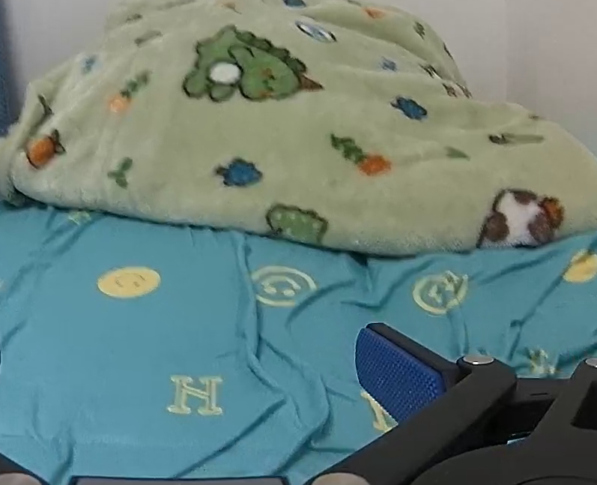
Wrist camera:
distance camera to the point at <336, 73> = 31.2 inches.
the point at <328, 399>/the point at <36, 34> closer to camera = The point at <328, 399>.
measured distance the point at <304, 51> to the point at <336, 73> = 2.6 inches.
the point at <393, 154> distance to camera = 27.3 inches.
depth reading for the point at <304, 51> = 32.0 inches.
depth at the point at <386, 94> = 31.0 inches.
